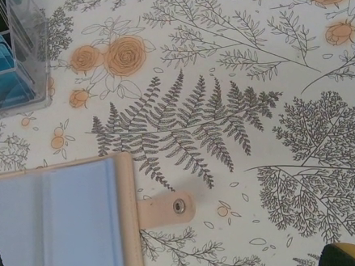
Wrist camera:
The gap from the gripper tips to the card holder at (49, 229) is around 7.7 inches.
